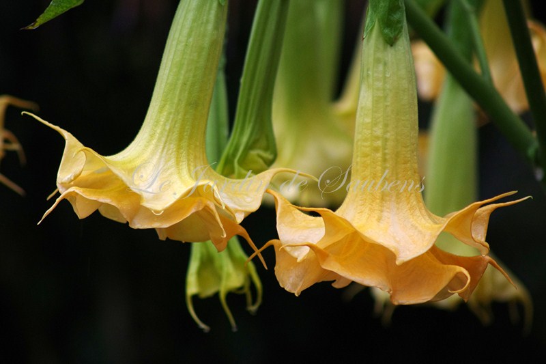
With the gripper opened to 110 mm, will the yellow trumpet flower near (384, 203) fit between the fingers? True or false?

false

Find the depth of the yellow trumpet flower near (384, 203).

26.6 in

